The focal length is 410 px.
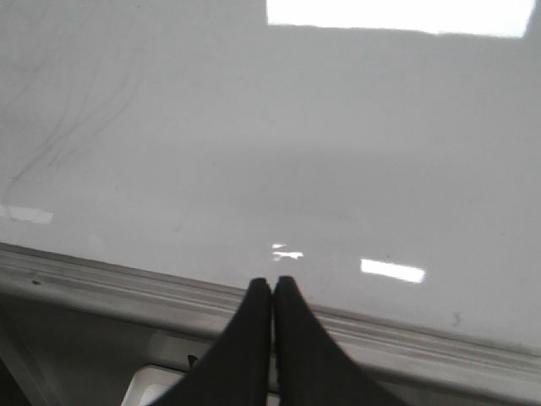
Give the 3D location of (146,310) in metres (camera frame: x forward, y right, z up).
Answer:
(0.161, -0.049, -0.045)

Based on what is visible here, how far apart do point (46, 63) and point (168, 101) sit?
57 mm

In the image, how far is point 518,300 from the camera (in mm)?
149

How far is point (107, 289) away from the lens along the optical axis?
0.16 meters

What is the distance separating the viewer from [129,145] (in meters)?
0.17

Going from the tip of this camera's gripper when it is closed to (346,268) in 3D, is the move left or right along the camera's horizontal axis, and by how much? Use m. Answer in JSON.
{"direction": "right", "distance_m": 0.027}

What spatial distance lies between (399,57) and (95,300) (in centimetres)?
15.2

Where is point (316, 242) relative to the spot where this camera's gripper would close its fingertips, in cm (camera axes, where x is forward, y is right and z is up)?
(4.2, 1.6, 1.3)

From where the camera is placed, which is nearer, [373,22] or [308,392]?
[308,392]

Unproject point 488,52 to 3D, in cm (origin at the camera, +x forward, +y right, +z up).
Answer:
(15.6, 8.0, 5.3)

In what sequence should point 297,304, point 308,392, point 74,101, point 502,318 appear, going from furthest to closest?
1. point 74,101
2. point 502,318
3. point 297,304
4. point 308,392

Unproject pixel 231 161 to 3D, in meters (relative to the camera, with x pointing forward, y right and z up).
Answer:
(0.166, -0.017, 0.013)

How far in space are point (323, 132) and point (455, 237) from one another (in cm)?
6.3

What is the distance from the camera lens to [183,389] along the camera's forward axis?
65 millimetres

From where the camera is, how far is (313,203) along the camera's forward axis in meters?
0.16

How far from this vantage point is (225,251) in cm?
16.4

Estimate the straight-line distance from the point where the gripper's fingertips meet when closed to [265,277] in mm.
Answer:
44

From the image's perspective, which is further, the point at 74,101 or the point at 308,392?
the point at 74,101

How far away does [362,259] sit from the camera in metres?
0.16

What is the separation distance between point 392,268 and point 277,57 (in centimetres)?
9.4

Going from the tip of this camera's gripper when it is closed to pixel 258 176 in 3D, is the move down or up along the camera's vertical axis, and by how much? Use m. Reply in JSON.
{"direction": "up", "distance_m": 0.039}

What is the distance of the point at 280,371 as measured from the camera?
71mm

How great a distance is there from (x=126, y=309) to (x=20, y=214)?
62 mm

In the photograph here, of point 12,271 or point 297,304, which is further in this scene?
point 12,271

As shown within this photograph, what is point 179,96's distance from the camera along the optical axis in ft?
0.56

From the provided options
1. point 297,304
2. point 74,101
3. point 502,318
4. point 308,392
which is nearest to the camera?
point 308,392

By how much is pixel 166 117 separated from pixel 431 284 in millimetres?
122
